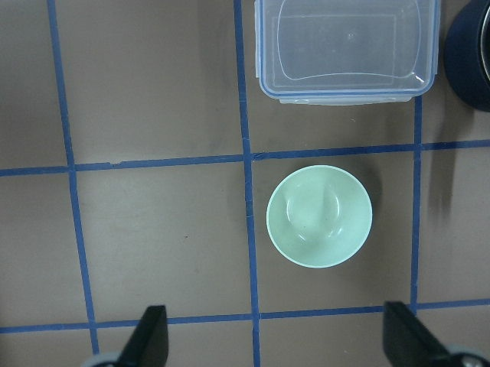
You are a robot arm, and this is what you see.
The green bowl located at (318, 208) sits 50.3 cm from the camera.
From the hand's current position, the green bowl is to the right.
